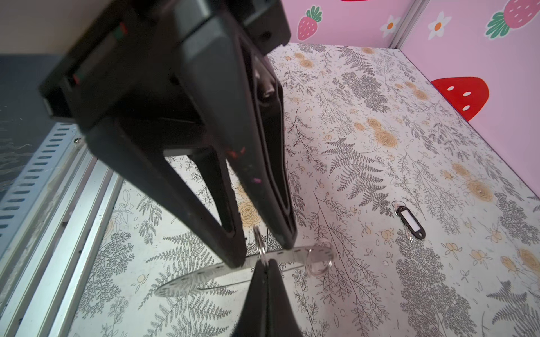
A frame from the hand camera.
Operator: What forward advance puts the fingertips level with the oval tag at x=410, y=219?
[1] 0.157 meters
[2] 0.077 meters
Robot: [1]
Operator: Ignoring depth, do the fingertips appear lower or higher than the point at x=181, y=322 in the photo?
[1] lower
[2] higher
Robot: [2]
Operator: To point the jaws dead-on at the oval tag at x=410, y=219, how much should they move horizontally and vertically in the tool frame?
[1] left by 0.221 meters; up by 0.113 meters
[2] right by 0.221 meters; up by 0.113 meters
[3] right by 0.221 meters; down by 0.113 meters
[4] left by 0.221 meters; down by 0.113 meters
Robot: [3]
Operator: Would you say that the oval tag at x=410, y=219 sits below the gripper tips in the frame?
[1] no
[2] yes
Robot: [1]
